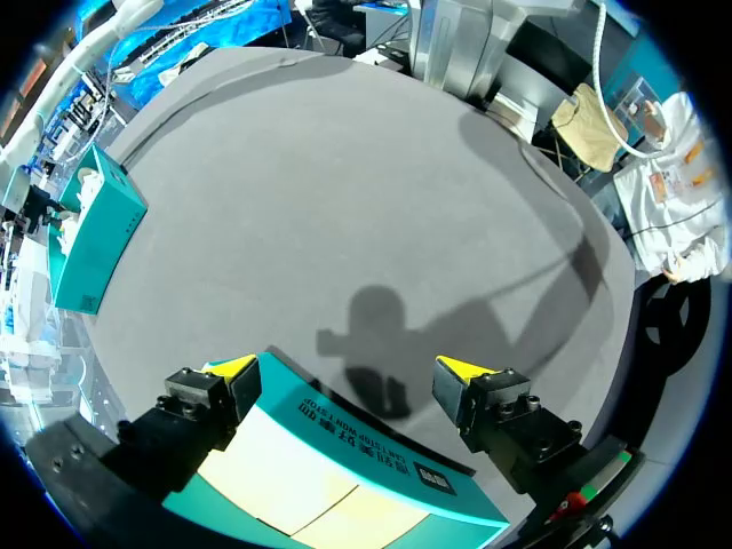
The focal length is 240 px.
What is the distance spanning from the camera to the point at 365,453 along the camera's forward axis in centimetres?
18.6

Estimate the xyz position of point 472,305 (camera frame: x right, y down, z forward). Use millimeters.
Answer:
(158, 44, 307)

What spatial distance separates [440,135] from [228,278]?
0.434 meters

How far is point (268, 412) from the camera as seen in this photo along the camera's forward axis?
0.159 meters

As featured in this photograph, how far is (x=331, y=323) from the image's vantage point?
12.06 inches

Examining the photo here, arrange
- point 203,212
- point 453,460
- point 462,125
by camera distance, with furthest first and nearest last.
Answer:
1. point 462,125
2. point 203,212
3. point 453,460

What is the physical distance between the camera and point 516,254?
12.69 inches

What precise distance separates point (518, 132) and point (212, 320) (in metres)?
1.081

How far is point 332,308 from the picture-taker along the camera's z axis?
0.311 metres

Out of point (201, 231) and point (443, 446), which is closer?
point (443, 446)

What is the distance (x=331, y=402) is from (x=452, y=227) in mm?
293

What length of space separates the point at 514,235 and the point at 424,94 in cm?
35.1

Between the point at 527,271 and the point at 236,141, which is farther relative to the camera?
the point at 236,141

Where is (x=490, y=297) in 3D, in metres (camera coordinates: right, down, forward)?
(0.188, 0.034, 0.309)

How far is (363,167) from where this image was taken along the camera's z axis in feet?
1.174

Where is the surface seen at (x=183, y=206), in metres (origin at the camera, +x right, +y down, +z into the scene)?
(-0.327, -0.126, 0.353)

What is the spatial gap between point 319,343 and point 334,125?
370 millimetres

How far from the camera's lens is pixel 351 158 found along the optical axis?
0.362 metres

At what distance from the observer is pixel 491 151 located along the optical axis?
36.7cm

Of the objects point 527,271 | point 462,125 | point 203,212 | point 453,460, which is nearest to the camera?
point 453,460

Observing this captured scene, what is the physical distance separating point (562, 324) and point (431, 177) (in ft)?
1.096

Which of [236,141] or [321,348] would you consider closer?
[321,348]

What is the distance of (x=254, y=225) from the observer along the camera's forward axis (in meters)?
0.339
